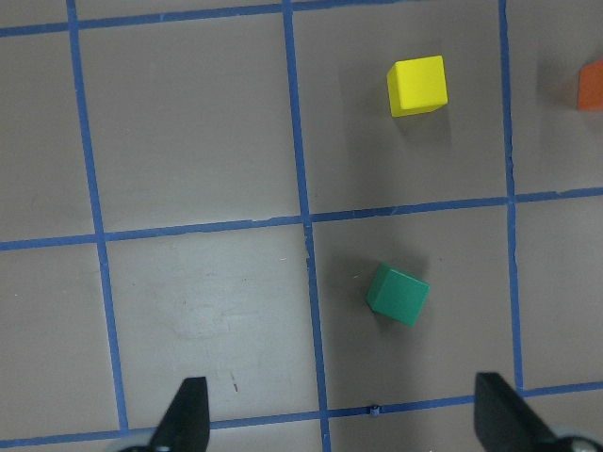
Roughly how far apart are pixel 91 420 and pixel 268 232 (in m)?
0.311

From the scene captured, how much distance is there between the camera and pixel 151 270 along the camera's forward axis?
509 millimetres

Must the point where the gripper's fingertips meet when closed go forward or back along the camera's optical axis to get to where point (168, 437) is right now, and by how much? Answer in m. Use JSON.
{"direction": "back", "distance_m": 0.049}

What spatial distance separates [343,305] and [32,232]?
0.369 metres

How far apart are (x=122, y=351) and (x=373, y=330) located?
298mm

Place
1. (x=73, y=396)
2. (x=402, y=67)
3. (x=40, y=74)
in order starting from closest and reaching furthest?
(x=402, y=67)
(x=40, y=74)
(x=73, y=396)

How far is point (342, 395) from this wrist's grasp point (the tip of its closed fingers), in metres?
0.396

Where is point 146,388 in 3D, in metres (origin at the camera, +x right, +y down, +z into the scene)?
(-0.188, 0.192, 0.521)

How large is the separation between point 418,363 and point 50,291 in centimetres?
44.3

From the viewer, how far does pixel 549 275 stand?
0.521 meters

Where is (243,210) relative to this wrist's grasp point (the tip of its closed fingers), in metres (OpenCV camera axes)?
(-0.082, -0.078, 0.345)

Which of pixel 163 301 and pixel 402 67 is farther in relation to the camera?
pixel 163 301

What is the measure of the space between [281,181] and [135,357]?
27.1cm

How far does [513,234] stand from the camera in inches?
20.31

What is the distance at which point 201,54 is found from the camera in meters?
0.490

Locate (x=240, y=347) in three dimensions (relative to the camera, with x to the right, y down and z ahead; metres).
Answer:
(-0.075, 0.143, 0.519)

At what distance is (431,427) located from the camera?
0.533m

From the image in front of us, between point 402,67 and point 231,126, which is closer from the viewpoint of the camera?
point 402,67

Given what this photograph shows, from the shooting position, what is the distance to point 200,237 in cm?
50.7

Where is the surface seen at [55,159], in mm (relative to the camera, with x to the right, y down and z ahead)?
(-282, -77, 495)

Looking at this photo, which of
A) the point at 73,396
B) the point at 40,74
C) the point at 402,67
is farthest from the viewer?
the point at 73,396

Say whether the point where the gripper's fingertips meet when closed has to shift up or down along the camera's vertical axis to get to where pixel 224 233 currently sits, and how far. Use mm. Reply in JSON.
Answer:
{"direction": "up", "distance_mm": 51}

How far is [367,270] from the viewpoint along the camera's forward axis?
0.515 meters

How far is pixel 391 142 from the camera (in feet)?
1.651

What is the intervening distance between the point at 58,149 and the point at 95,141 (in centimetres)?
4.2

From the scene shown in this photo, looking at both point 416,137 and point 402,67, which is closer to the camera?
point 402,67

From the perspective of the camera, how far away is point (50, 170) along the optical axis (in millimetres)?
496
